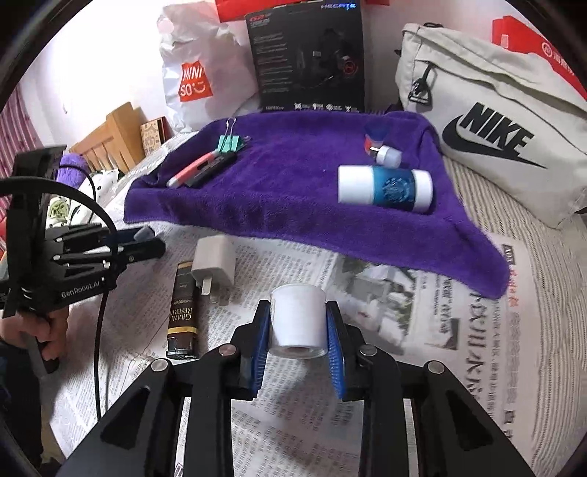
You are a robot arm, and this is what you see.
the spot at pixel x=396, y=207 depth from viewpoint - 16.1 cm
farther from lens, the spot at pixel x=345, y=407 or the spot at pixel x=368, y=390 - the spot at pixel x=345, y=407
the spot at pixel x=369, y=355 camera depth - 7.5 cm
distance from camera to the spot at pixel x=482, y=221 - 16.7 cm
